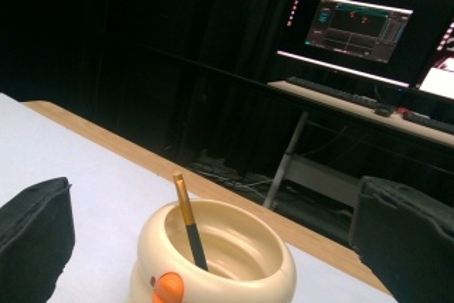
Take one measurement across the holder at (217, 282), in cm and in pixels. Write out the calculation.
Actual size ≈ 10.1 cm
Edges: (133, 269), (293, 269)
Size in pixels = 293 − 133 = 160 px
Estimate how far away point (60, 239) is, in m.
0.081
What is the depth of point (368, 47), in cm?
133.8
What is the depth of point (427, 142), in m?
0.891
